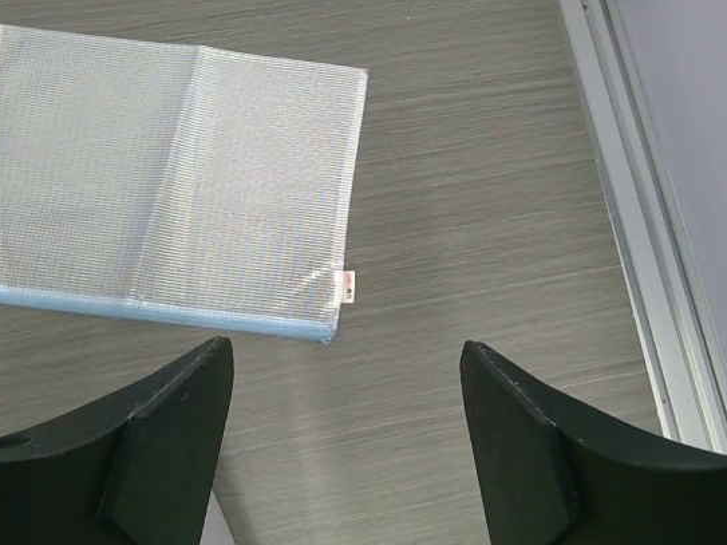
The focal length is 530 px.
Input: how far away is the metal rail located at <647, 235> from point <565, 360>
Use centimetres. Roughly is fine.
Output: 14
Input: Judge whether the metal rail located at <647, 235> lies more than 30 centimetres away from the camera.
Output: yep
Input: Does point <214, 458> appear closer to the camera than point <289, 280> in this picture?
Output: yep
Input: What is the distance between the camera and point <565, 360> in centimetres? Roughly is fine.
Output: 43
